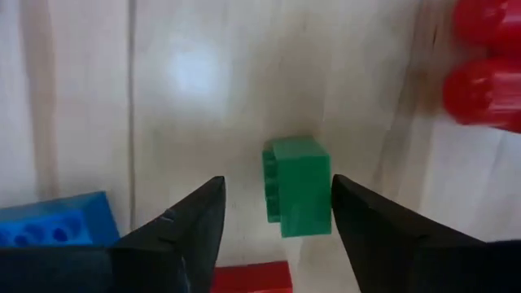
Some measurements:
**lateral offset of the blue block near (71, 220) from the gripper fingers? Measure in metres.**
0.092 left

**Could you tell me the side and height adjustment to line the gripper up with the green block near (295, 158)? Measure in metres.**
0.002 right, 0.018 up

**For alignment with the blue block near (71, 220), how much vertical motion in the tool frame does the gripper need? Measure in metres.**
0.015 down

